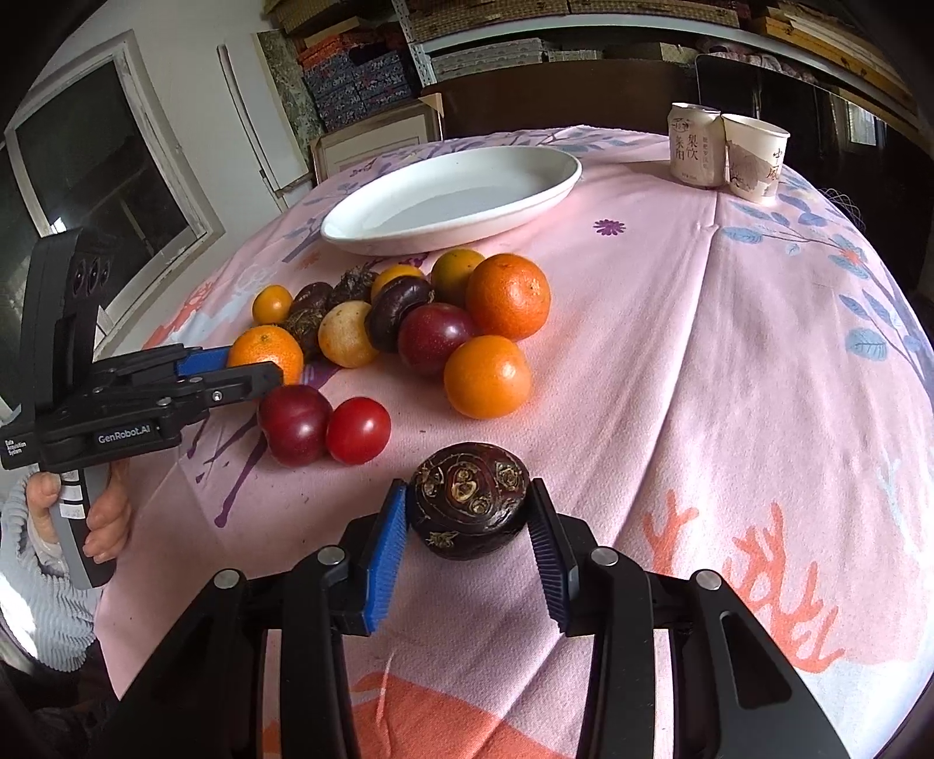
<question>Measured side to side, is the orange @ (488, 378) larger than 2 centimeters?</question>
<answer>Yes</answer>
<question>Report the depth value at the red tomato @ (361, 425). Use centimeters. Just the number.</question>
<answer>15.3</answer>
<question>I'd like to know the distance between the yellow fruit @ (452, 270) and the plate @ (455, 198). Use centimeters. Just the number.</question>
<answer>19.7</answer>
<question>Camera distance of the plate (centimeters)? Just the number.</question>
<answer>33.6</answer>
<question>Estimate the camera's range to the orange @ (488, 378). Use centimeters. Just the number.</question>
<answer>14.3</answer>
